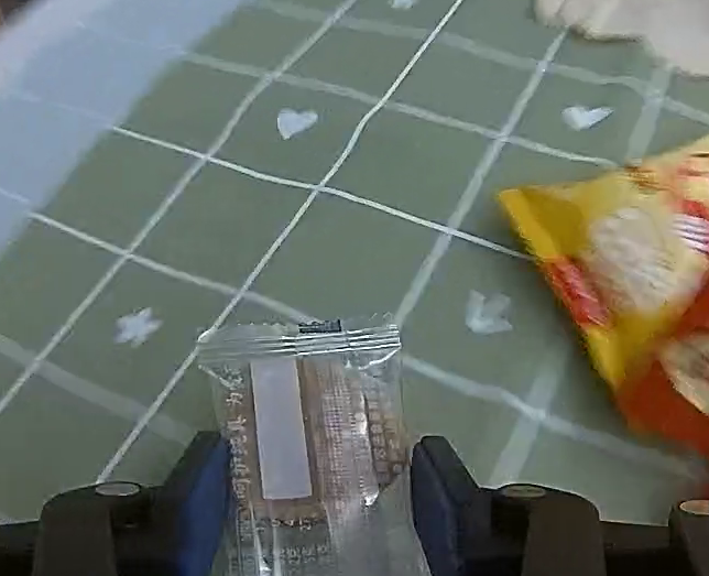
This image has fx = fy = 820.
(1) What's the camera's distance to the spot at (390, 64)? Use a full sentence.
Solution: In camera coordinates, the spot at (390, 64) has a depth of 32.4 centimetres.
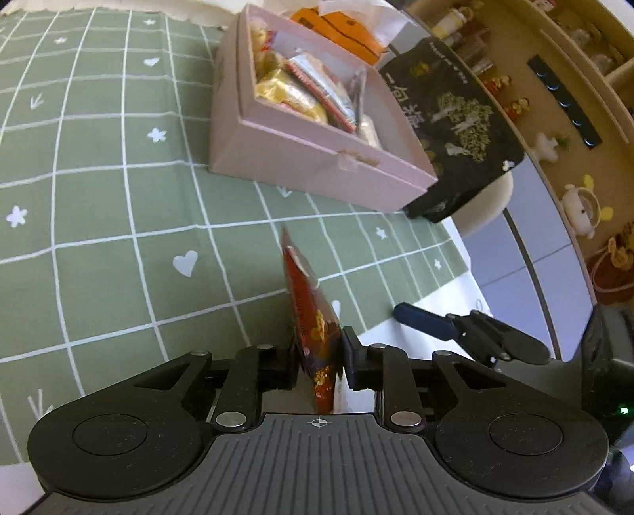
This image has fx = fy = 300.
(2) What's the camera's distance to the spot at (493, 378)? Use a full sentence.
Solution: In camera coordinates, the spot at (493, 378) has a depth of 7.1 centimetres.
